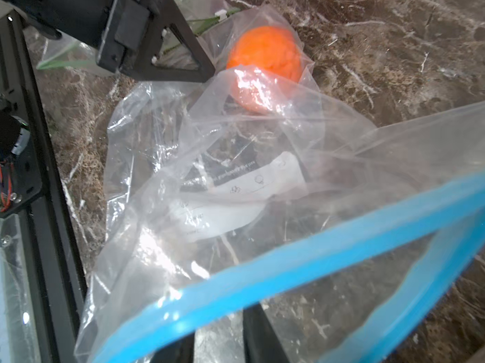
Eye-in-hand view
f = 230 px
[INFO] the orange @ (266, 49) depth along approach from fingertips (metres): 0.18
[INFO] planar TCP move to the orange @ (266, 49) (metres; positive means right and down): [0.04, -0.09]
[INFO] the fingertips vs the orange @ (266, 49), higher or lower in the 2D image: lower
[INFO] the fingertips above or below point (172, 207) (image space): below
